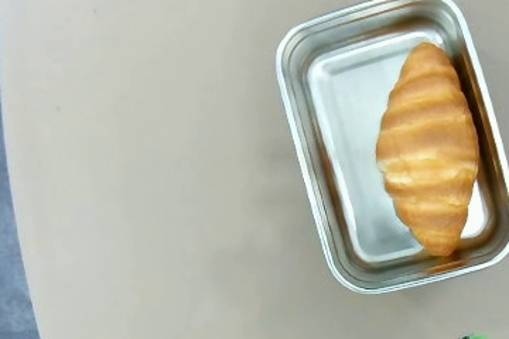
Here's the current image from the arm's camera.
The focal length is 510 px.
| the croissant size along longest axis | 14.6 cm. |
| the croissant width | 6.9 cm. |
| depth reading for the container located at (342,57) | 37.0 cm. |
